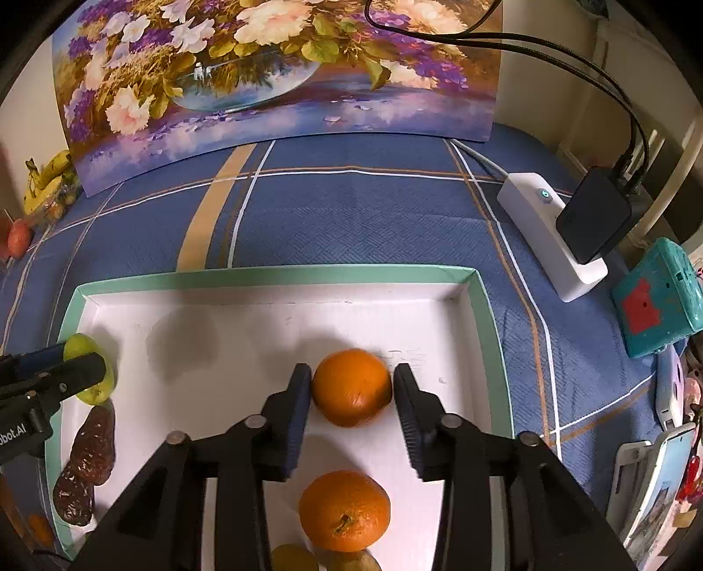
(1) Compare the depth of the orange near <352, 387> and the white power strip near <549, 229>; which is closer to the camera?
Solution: The orange.
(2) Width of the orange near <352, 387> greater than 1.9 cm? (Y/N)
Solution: Y
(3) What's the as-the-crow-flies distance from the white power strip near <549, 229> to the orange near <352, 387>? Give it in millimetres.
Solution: I get 181 mm.
